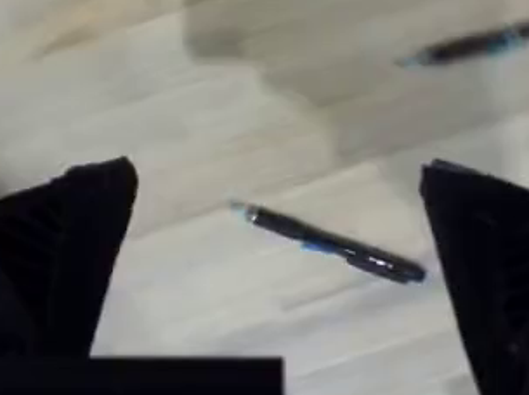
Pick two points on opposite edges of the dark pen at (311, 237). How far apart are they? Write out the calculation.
Physical size ≈ 13.9 cm
Opposite edges: (235, 210), (423, 278)
Size in pixels = √((423 - 235)² + (278 - 210)²) = 200 px
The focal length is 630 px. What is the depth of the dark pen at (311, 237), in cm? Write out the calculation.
Depth = focal length · physical size / size in pixels = 630 · 13.9 / 200 = 43.8 cm
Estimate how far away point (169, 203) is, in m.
0.434
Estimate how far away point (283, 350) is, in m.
0.470
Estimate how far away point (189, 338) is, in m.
0.467
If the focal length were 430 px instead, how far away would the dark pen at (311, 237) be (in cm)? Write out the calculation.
Depth = focal length · physical size / size in pixels = 430 · 13.9 / 200 = 29.9 cm
